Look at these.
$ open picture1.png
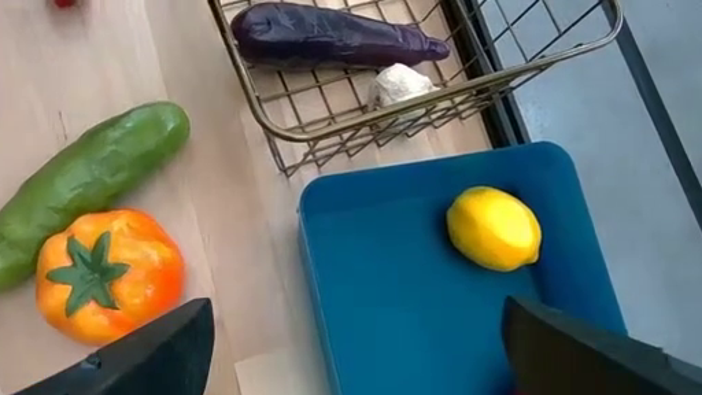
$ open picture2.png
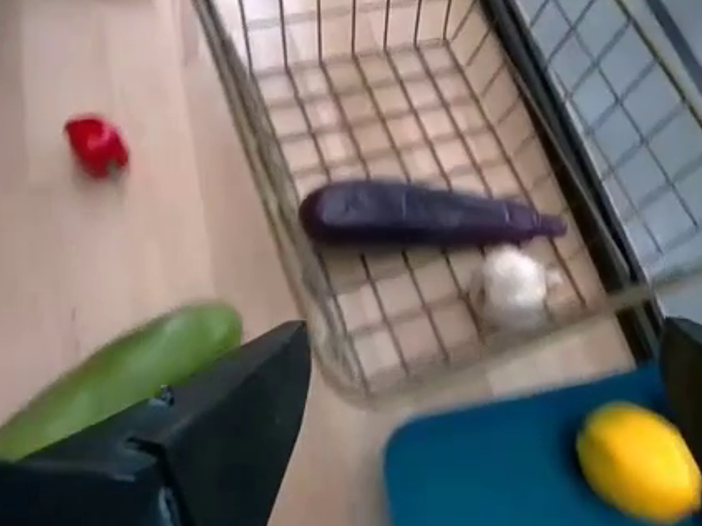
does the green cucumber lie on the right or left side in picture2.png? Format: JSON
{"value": "left"}
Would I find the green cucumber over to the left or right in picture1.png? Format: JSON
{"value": "left"}
